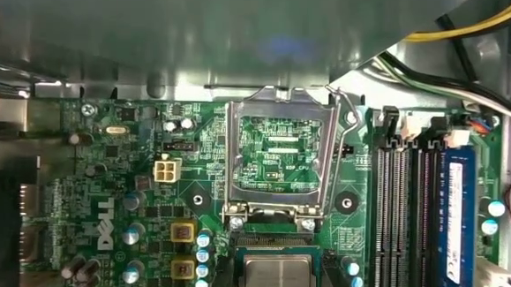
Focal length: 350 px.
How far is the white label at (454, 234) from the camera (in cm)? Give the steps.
True size: about 5.4 cm
Edge pixels: (453, 281), (456, 162)
Size in the image = sqrt((456 - 453)^2 + (281 - 162)^2) = 119 px
Distance from the camera = focal length * true size / size in the image = 350 * 5.4 / 119 = 15.9 cm
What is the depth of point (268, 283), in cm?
15.0
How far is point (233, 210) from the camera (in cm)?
17.5
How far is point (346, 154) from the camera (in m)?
0.18
